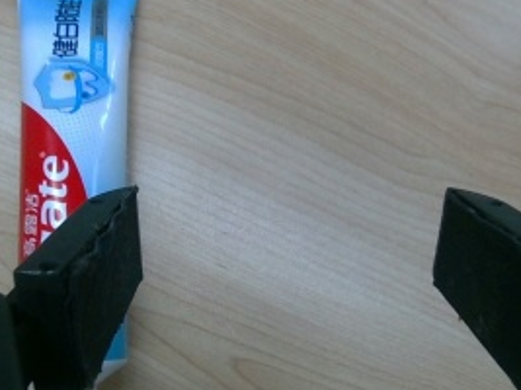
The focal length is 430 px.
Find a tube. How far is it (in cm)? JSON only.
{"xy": [73, 117], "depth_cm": 17.1}
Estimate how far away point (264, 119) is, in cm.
21.4
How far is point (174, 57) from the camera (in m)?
0.218
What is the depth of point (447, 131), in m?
0.226
